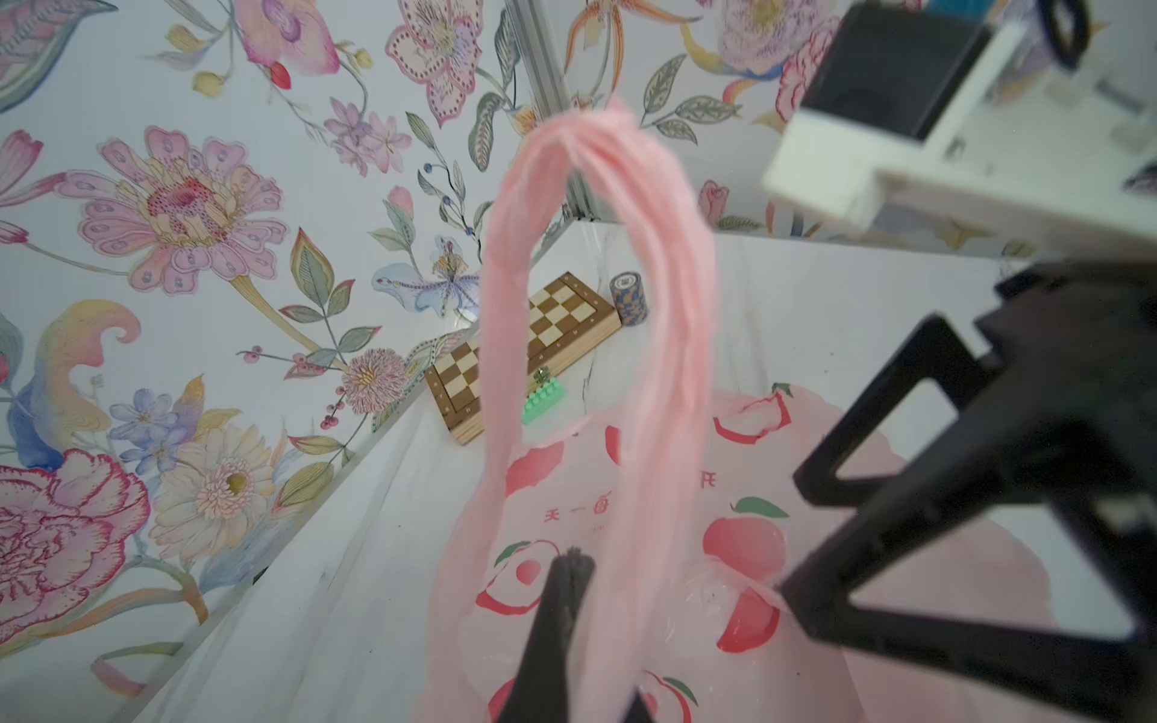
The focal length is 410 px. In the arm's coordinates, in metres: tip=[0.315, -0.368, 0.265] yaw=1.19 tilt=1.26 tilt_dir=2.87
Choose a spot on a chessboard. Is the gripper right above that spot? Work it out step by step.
Chessboard: pixel (572, 314)
Spot straight below the gripper: (689, 702)
Gap right in the picture: about -0.073 m
Gap up in the picture: about 0.364 m
Picture right, in the arm's axes = (cos(yaw), sin(yaw)) = (cos(1.19), sin(1.19)) = (0.372, 0.928)
Picture up, in the arm's axes = (-sin(yaw), cos(yaw)) = (-0.928, 0.372)
Move = gap right * picture right + gap up * picture up = -0.073 * (0.372, 0.928) + 0.364 * (-0.928, 0.372) = (-0.365, 0.068) m
Target = tip + move = (0.315, -0.368) + (-0.365, 0.068) = (-0.050, -0.300) m
Length of the move = sqrt((-0.365)^2 + 0.068^2) = 0.371 m
Lined up (within 0.02 m)? 0.371 >= 0.02, so no
